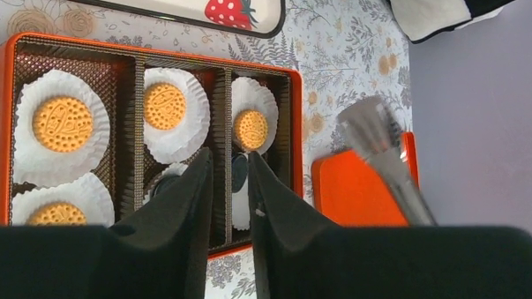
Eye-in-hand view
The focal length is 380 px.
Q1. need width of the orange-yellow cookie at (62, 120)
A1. The orange-yellow cookie at (62, 120): about 0.048 m.

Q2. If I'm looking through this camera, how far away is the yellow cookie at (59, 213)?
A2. Looks like 0.318 m.

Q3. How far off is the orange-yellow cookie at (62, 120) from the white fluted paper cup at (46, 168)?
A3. Straight line: 0.042 m.

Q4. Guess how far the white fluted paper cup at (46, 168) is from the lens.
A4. Approximately 0.318 m.

